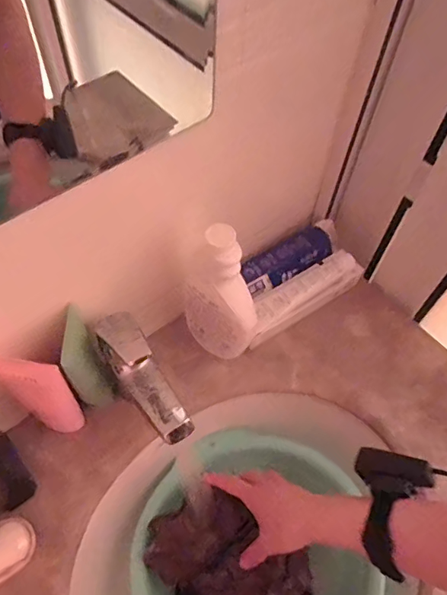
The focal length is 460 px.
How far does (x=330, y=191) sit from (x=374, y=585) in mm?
505

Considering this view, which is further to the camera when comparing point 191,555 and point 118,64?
point 118,64

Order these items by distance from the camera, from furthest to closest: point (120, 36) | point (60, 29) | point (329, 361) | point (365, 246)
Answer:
1. point (60, 29)
2. point (120, 36)
3. point (365, 246)
4. point (329, 361)

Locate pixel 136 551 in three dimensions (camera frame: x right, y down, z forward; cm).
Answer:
(-10.6, 31.1, 54.8)

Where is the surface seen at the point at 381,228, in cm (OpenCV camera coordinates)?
(22.7, -9.8, 68.1)

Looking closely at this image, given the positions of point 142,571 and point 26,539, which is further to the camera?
point 142,571

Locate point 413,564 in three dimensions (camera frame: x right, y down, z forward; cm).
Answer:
(16.4, 23.2, 39.5)

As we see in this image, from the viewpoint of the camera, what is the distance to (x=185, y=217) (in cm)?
55.7

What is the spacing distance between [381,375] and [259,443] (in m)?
0.186

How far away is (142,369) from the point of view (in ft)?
1.641

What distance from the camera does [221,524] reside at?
53.6cm

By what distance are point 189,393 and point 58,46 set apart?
957 millimetres

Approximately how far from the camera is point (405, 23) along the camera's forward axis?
512mm

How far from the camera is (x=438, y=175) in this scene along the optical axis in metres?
0.568

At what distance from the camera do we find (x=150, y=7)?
83.5 cm

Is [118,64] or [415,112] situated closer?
[415,112]

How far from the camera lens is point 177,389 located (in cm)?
59.1

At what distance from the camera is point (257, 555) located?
1.606 feet

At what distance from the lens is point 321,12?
0.515 metres

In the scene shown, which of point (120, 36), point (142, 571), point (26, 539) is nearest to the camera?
point (26, 539)

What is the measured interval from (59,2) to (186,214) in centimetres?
81.2

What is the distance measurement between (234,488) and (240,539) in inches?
2.25

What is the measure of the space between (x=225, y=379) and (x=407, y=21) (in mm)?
451
